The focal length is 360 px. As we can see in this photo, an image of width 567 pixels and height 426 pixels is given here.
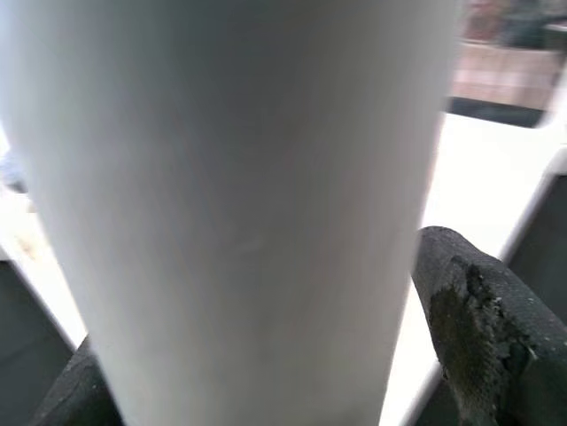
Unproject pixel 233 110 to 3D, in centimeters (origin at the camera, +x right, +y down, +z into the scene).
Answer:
(-0.6, -1.2, 4.2)

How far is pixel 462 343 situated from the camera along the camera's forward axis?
0.07 metres

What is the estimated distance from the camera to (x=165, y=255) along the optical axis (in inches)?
2.04

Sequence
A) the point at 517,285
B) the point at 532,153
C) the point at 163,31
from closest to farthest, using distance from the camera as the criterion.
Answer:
the point at 163,31, the point at 517,285, the point at 532,153

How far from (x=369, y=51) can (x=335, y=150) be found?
0.01m

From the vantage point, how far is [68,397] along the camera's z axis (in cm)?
6.1

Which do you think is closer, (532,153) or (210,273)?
(210,273)

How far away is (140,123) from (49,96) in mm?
12

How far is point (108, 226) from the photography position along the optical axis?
52 mm

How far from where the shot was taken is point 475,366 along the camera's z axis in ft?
0.21

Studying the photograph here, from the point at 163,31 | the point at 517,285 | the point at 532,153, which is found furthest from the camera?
the point at 532,153

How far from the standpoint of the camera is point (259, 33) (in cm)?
3.8

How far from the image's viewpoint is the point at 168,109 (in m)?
0.04

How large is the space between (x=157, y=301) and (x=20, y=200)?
288 mm

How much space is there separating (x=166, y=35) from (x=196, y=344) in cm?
4.6

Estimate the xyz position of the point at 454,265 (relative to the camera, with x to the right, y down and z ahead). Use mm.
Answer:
(34, 11, 71)

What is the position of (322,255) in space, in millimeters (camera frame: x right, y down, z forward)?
(6, 7, 52)

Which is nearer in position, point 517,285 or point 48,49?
point 48,49

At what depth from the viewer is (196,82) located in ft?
0.14

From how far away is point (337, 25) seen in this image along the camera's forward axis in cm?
3.8

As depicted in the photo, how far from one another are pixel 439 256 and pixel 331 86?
5.1 cm
